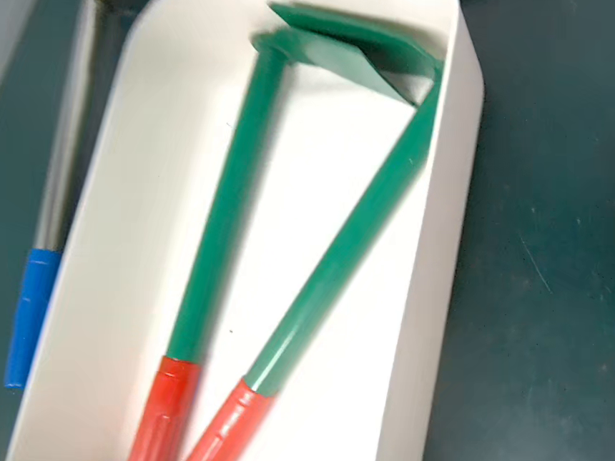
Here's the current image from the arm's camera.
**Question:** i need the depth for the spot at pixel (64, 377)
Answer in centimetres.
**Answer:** Looks like 37.2cm.

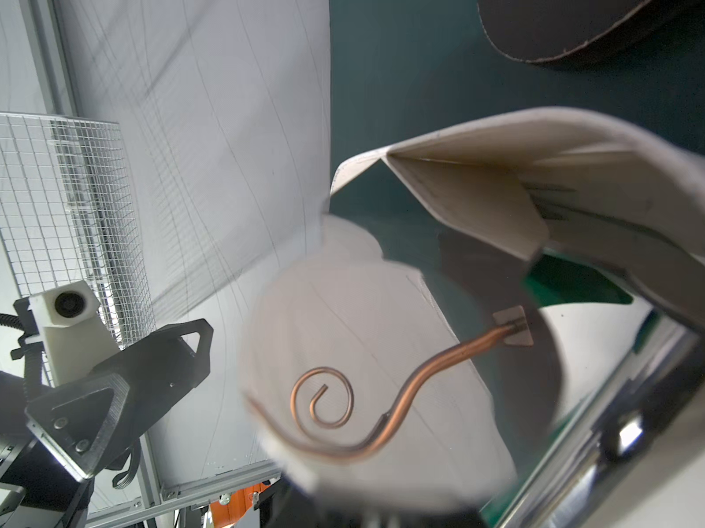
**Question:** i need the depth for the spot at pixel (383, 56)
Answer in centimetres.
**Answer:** Looks like 32.1cm.

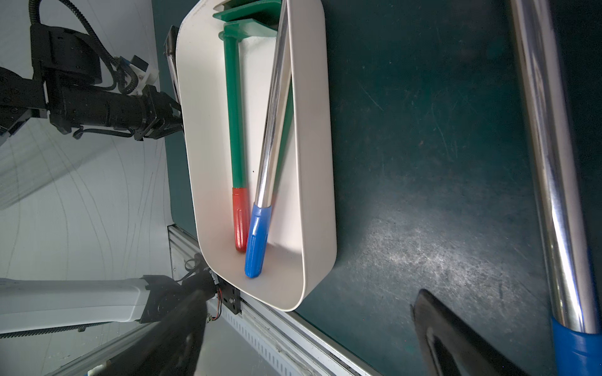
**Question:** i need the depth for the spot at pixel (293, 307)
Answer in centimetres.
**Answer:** Looks like 24.1cm.

